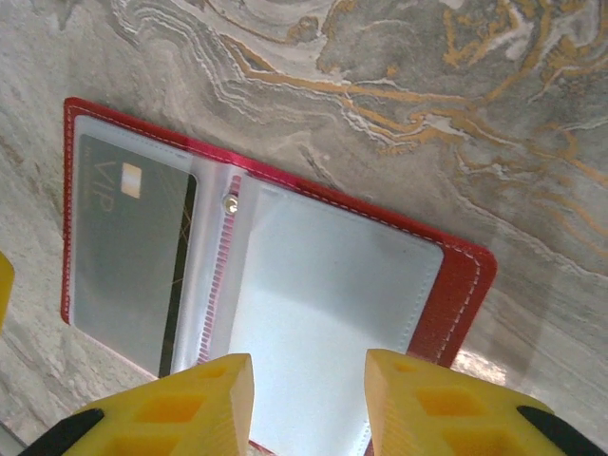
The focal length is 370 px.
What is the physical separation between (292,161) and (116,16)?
0.084 m

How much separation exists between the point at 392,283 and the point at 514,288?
0.100ft

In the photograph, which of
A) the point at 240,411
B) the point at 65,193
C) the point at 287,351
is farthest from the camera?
the point at 65,193

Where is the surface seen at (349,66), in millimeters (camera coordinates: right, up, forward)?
(12, 43, 99)

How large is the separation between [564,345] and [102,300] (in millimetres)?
160

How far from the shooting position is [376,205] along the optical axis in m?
0.104

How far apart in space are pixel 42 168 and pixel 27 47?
5.0 cm

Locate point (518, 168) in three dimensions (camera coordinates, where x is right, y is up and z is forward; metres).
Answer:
(0.051, 0.014, 0.088)

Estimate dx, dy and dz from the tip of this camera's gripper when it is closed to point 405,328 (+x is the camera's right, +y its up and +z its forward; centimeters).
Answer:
(2.7, 0.7, 1.2)

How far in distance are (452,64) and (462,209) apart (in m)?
0.036

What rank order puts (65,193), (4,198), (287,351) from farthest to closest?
(4,198)
(65,193)
(287,351)

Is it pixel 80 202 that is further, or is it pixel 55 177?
pixel 55 177

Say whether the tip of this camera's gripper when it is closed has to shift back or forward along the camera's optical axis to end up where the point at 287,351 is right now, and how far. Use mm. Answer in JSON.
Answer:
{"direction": "forward", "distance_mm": 33}

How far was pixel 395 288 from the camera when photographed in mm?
104

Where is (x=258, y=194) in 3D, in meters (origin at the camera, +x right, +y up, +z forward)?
(-0.015, 0.011, 0.118)

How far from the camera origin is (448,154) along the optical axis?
9.3 cm

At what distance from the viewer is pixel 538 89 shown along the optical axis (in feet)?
0.271

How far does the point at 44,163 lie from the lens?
0.541ft

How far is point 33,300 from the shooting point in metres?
0.195

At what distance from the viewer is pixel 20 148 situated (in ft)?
0.558

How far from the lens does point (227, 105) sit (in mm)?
118

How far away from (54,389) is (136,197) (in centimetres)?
15.2

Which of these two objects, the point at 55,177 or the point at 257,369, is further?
the point at 55,177

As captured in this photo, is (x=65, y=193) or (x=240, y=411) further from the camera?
(x=65, y=193)

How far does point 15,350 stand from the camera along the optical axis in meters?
0.215

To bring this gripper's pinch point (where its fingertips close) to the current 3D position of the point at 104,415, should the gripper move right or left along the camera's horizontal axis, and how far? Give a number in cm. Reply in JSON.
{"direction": "left", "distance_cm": 3.6}

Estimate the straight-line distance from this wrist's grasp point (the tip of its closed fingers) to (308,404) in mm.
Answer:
42
